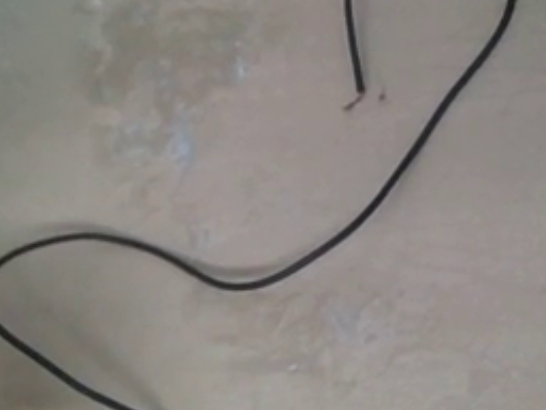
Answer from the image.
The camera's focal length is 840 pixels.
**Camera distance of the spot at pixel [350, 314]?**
32.8 centimetres.

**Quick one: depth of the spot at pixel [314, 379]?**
32.7 centimetres.

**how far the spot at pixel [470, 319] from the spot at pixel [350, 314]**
4.6 centimetres.

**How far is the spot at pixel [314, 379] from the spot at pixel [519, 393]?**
7.7 centimetres.

